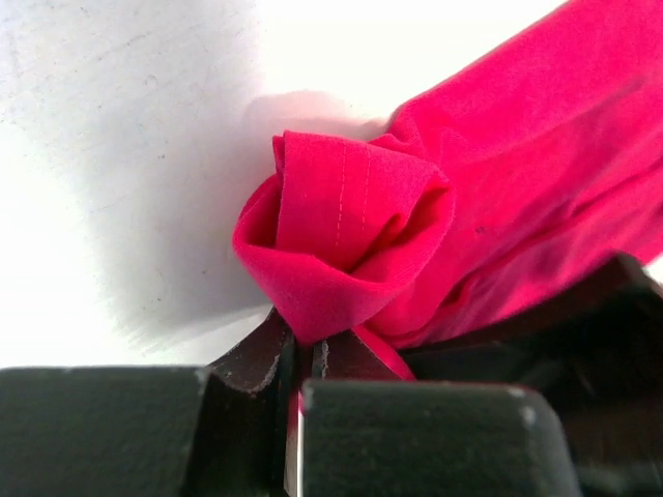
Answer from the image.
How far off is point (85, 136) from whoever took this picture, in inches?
3.6 in
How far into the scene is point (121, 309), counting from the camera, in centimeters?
12.0 cm
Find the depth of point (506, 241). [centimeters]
19.2 cm
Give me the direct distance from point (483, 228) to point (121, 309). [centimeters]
14.6 cm
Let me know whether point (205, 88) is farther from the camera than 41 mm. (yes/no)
Yes
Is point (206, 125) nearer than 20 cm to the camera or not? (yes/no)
Yes
